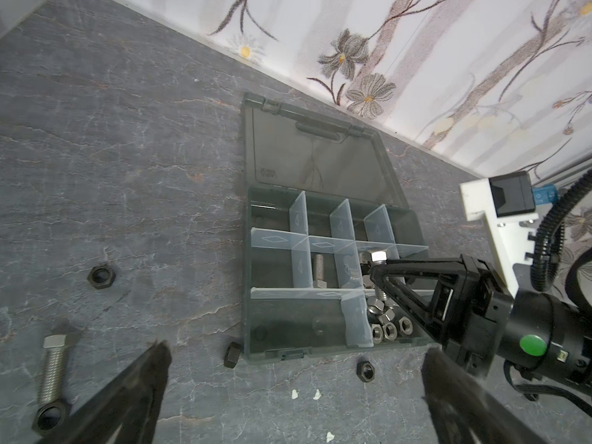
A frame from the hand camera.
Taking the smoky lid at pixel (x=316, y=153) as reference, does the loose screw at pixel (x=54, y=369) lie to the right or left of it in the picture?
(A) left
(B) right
(A) left
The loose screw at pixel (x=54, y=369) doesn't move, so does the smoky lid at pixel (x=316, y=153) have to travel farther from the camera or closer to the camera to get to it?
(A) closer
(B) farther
(A) closer
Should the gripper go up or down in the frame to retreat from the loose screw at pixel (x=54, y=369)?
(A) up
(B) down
(A) up
